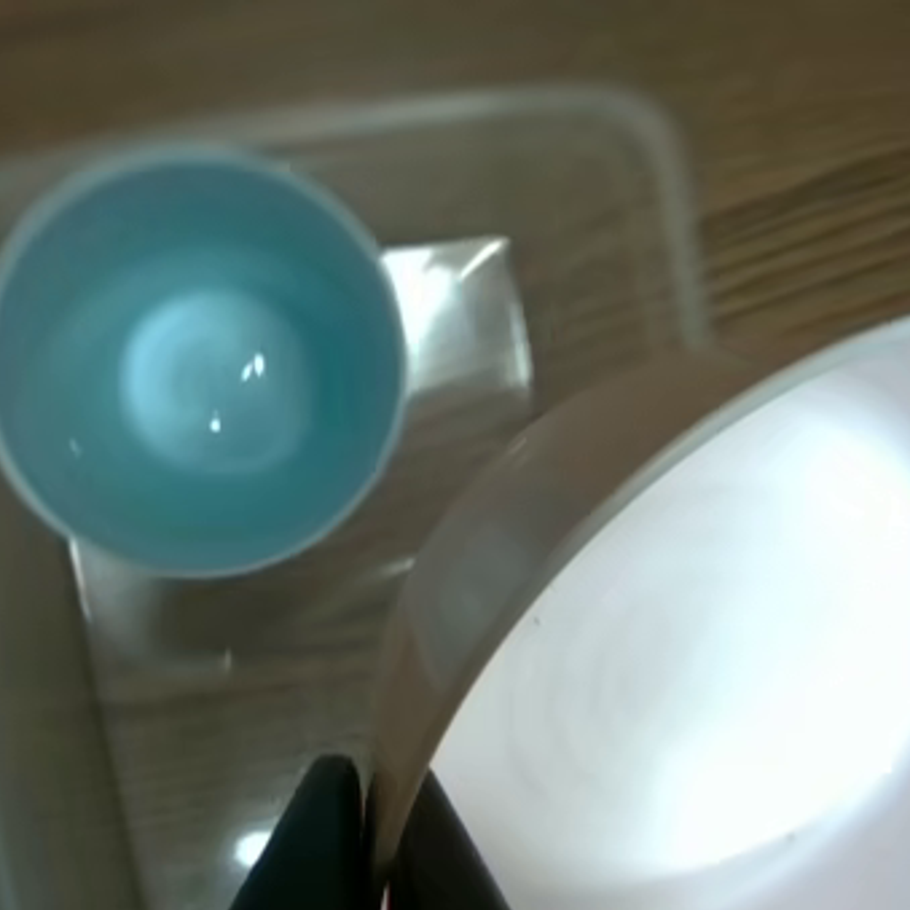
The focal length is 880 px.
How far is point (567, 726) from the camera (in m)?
0.121
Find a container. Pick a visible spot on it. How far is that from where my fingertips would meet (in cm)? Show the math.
Where the fingertips would meet: at (369, 795), depth ≈ 9.5 cm
Container: at (127, 699), depth ≈ 28.9 cm
Ahead = object depth − fingertip depth = 28.9 − 9.5 = 19.4 cm
Right of the fingertips ≈ -8.2 cm
Down from the fingertips ≈ 3.7 cm
Distance = √(ahead² + right² + down²) = √(19.4² + (-8.2)² + 3.7²) = 21.4 cm
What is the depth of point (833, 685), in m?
0.127
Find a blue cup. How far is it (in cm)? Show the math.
Position in the image: (189, 352)
Opposite edges: (189, 151), (189, 575)
Size in pixels = 575 − 151 = 424 px
Physical size ≈ 7.6 cm
Distance from the camera = focal length × physical size ÷ size in pixels = 880 × 7.6 ÷ 424 = 15.8 cm
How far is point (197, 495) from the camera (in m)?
0.168
